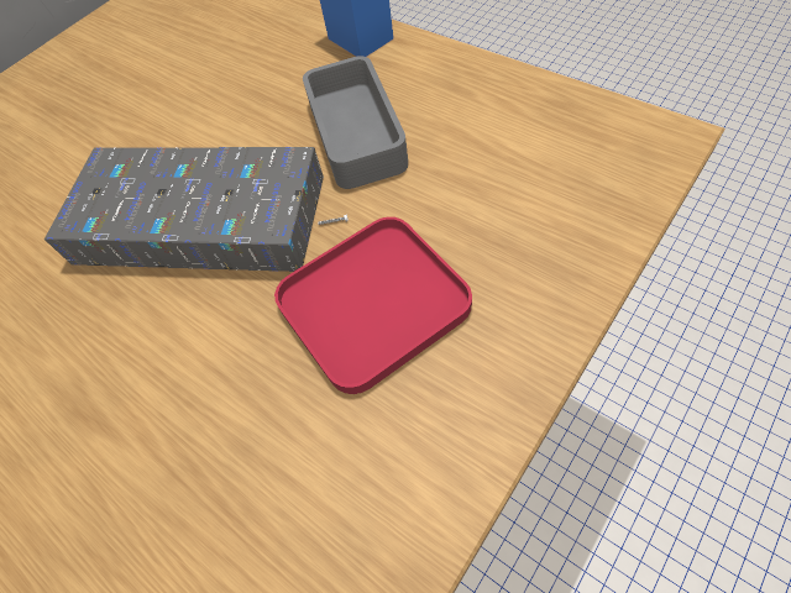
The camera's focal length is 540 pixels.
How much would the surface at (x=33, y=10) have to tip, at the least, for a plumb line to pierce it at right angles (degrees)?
90°
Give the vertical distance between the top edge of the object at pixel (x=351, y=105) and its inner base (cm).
2.7 cm
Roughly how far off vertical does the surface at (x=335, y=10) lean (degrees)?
0°
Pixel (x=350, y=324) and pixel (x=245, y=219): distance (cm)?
11.7 cm
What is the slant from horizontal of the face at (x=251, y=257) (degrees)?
90°
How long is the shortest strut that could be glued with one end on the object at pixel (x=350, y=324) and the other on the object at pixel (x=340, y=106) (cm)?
5.2 cm
